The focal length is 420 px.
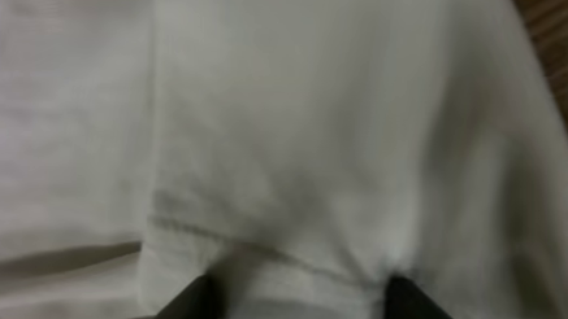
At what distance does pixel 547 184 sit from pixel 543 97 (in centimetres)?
1.7

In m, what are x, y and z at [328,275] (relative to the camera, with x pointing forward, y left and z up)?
(0.094, -0.010, -0.026)

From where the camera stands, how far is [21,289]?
11.2 cm

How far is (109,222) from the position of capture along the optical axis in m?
0.101

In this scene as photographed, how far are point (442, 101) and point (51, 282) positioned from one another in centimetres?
10.3

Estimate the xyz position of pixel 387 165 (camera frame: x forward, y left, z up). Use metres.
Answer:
(0.083, -0.021, -0.001)

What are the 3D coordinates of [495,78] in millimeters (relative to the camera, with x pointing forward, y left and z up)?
(72, -38, 14)

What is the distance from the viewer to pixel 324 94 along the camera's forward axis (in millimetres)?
78

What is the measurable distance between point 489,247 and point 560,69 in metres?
0.038

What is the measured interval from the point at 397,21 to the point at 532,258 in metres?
0.056

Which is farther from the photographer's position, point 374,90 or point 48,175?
point 48,175

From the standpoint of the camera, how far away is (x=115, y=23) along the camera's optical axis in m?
0.080

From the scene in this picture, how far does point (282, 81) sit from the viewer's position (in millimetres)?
79

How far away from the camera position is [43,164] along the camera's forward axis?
97 millimetres

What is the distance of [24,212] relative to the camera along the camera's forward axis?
0.104 meters

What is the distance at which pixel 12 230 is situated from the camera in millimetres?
107

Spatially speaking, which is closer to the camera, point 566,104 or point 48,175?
point 566,104

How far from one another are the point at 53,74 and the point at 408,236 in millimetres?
80

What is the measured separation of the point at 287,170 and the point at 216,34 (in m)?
0.030

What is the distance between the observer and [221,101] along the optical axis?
0.272 ft
